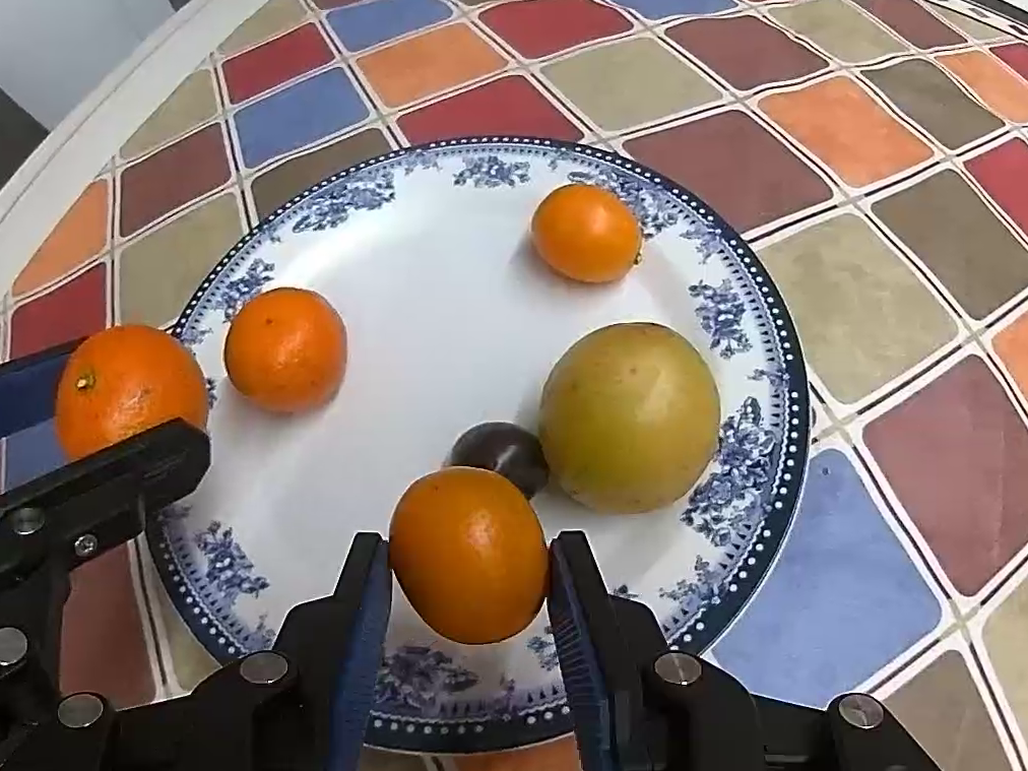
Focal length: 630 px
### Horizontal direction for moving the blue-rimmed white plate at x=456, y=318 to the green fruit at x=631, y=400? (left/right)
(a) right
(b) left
(a)

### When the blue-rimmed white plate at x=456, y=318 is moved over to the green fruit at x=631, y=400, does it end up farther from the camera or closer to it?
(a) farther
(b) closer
(b)

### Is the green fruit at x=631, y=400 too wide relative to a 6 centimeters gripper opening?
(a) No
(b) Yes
(a)

